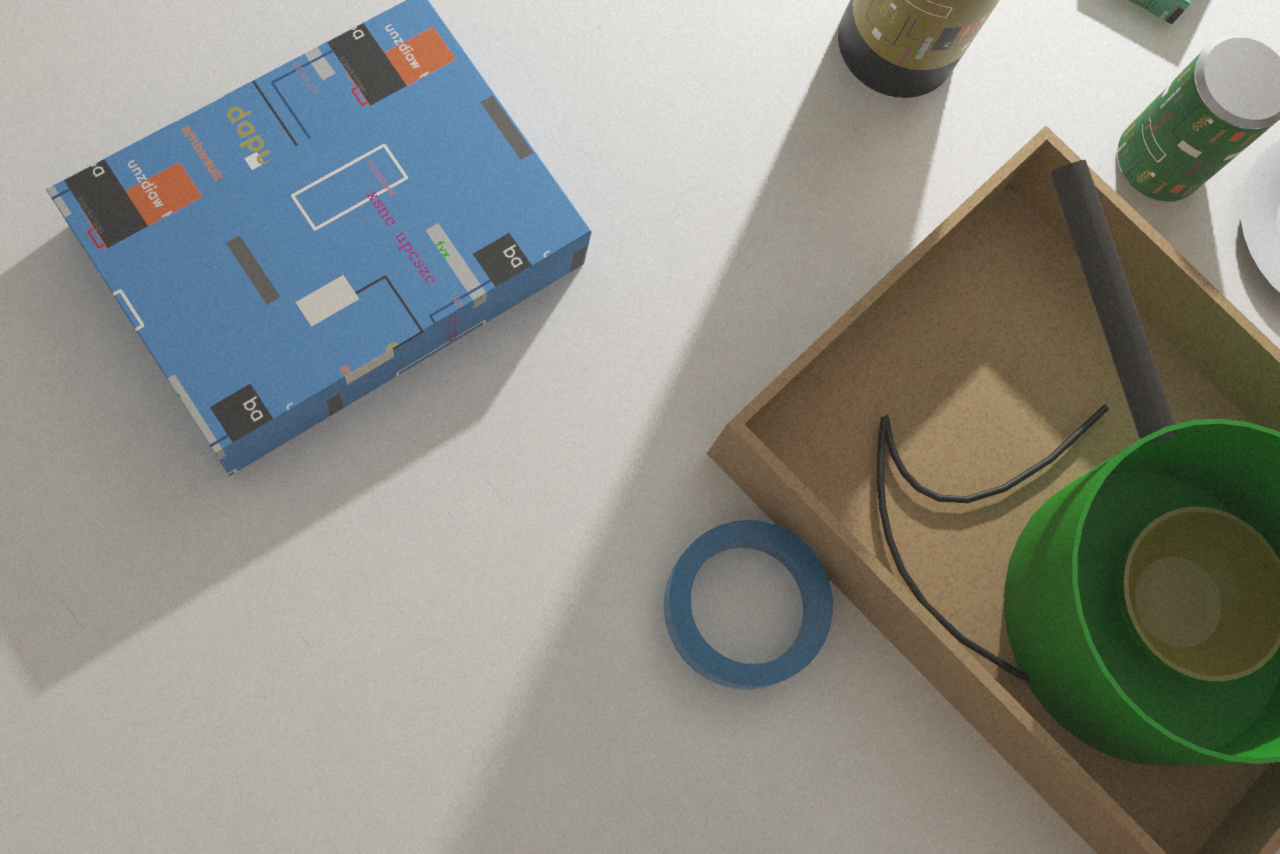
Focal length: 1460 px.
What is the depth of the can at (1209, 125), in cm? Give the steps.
Real size ≈ 6.4 cm
Edges: (1169, 84), (1238, 154)
Size in the image = √((1238 - 1169)² + (154 - 84)²) = 98 px
Depth = focal length × real size / size in the image = 1460 × 6.4 / 98 = 95.3 cm
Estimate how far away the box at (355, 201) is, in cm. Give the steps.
Real size ≈ 26.4 cm
Edges: (137, 332), (506, 112)
Size in the image = √((506 - 137)² + (332 - 112)²) = 430 px
Depth = focal length × real size / size in the image = 1460 × 26.4 / 430 = 89.6 cm
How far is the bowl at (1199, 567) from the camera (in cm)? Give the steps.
Real size ≈ 10.8 cm
Edges: (1199, 507), (1199, 679)
Size in the image = 679 - 507 = 172 px
Depth = focal length × real size / size in the image = 1460 × 10.8 / 172 = 91.7 cm
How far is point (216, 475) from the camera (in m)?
0.903
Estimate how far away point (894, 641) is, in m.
0.922
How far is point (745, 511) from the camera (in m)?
0.940
